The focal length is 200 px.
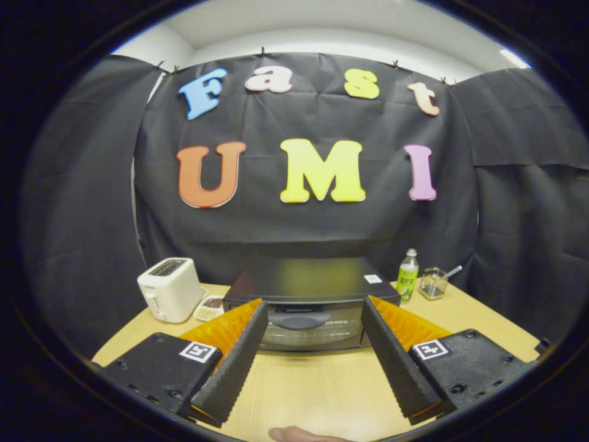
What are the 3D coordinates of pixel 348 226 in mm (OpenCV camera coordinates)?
(220, 24, 794)

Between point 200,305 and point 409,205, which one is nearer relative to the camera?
point 200,305

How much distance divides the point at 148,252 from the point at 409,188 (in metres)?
1.322

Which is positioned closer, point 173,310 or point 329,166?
point 173,310

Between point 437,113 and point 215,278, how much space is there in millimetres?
1574

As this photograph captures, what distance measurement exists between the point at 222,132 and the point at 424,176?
3.214 feet

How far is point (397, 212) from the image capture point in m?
0.783

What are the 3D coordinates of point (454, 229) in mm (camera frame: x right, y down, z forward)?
(831, 50, 784)

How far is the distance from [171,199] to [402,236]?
3.529 feet

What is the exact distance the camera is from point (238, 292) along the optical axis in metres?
0.340

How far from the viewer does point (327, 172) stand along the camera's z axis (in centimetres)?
80.2

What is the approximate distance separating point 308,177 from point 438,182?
2.172 feet

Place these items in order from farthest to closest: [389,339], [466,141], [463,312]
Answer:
[466,141] > [463,312] > [389,339]

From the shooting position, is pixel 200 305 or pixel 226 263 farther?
pixel 226 263

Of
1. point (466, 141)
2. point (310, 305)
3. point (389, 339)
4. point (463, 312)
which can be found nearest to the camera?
point (389, 339)

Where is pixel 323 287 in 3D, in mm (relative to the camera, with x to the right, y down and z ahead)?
(53, 147, 358)

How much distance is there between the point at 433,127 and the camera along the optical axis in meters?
0.759

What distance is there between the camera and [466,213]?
76.7 centimetres

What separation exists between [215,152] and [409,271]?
0.929m

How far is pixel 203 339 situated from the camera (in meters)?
0.079

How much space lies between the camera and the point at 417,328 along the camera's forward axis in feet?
0.265

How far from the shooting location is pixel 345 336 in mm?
330

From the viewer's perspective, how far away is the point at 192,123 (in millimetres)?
783
